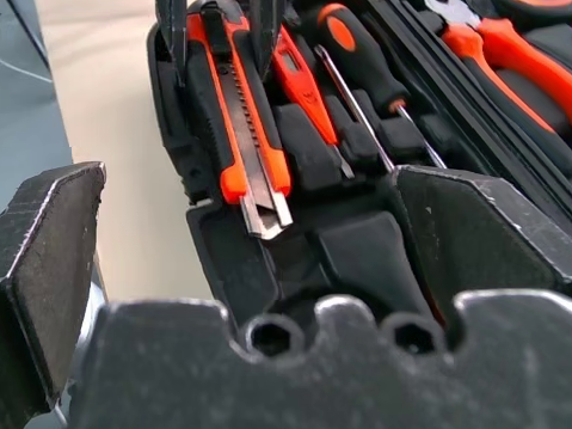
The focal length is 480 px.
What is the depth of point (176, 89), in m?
0.245
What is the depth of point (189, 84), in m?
0.235
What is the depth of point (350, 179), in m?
0.220
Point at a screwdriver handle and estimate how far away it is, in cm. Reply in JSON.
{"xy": [352, 47], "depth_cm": 26.4}
